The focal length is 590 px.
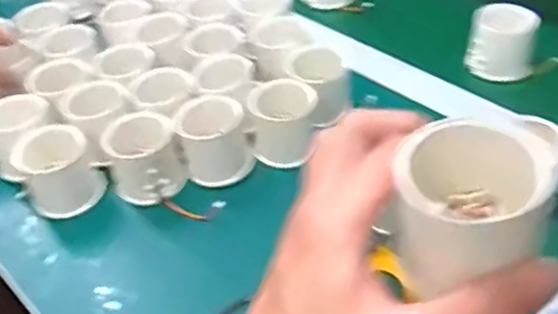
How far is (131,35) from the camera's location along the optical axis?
1.808 ft

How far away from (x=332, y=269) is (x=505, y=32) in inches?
15.85

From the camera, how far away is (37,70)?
52.2cm

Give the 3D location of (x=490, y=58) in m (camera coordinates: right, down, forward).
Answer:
(0.197, -0.092, 0.554)

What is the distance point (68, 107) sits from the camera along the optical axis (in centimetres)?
48.2

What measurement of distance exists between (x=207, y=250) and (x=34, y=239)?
0.448 ft

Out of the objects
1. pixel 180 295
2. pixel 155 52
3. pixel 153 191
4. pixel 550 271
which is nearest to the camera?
pixel 550 271

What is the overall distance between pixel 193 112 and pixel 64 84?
0.12m

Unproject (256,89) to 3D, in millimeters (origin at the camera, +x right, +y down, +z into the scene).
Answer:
(-18, -54, 474)

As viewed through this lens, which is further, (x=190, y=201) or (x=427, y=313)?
(x=190, y=201)

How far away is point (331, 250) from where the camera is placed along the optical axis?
22.3cm

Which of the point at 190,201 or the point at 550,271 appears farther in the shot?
the point at 190,201

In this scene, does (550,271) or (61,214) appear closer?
(550,271)

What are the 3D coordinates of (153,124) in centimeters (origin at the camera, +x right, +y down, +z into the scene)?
(-9.8, -2.5, 46.5)

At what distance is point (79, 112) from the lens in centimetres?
47.6

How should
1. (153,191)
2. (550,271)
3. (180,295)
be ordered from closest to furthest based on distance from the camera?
(550,271)
(180,295)
(153,191)

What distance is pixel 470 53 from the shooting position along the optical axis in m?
0.56

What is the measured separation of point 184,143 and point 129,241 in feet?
0.29

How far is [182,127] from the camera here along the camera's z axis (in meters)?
0.46

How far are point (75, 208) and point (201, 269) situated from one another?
12.1 centimetres

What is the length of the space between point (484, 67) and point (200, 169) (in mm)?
283

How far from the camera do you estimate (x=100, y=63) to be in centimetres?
52.1

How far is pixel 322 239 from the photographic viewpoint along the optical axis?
226mm
